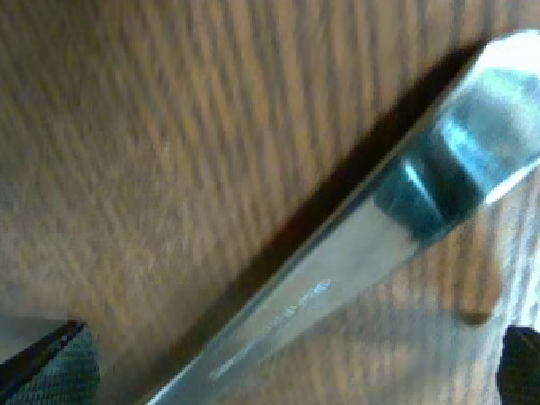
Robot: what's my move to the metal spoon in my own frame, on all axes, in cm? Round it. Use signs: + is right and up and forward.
(+3, +5, +0)
